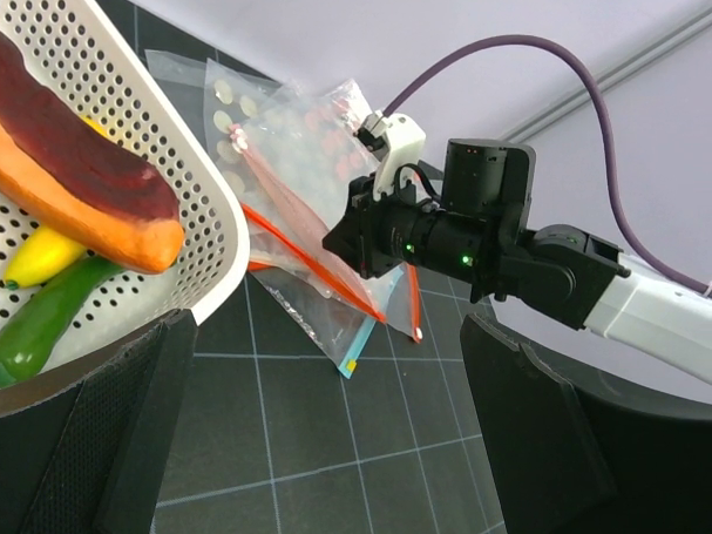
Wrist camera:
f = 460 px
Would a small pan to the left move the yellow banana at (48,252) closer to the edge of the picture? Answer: no
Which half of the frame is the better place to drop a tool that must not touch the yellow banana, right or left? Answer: right
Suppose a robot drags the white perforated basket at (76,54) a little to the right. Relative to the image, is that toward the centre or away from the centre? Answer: toward the centre
